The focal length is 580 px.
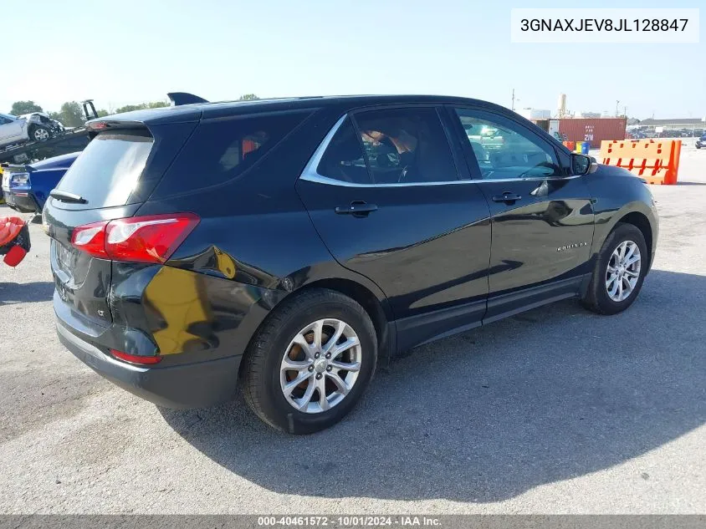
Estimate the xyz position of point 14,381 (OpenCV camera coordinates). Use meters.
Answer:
(-2.28, 0.79, 3.93)

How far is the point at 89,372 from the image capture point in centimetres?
403

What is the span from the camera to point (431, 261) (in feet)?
11.5

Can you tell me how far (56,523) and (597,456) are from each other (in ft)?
8.37

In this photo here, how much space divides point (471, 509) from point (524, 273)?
195 centimetres

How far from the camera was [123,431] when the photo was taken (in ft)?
10.8

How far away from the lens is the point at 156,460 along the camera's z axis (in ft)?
9.85

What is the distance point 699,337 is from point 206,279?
3808 millimetres

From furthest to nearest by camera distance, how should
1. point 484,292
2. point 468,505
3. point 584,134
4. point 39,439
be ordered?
point 584,134
point 484,292
point 39,439
point 468,505

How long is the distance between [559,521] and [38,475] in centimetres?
247

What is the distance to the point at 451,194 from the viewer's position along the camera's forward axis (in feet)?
11.9

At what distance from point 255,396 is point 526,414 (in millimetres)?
1558

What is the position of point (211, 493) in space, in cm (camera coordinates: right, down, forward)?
(-67, 108, 273)

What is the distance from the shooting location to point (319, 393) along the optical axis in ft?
10.5

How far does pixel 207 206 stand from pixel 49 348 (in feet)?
8.50

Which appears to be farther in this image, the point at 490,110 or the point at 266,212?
the point at 490,110

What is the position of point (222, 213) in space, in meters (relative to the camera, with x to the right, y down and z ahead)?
(-0.62, -0.24, 2.76)

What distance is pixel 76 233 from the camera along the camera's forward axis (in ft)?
9.29

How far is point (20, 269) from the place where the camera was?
713 centimetres

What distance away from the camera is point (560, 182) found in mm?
4300

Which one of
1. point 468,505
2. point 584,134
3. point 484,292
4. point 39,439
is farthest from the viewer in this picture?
point 584,134

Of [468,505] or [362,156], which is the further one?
[362,156]

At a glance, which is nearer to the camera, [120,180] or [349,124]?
[120,180]
